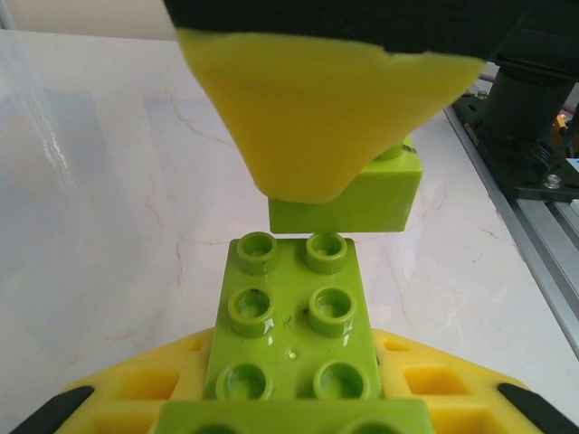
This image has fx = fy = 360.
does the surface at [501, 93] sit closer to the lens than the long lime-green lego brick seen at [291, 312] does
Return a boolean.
false
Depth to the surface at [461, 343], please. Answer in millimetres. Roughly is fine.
Estimated at 188 millimeters.
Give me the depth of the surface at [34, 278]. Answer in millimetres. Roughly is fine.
Looks like 208 millimeters.
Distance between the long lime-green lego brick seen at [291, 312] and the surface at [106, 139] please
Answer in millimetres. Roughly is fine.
My estimate is 324 millimeters.
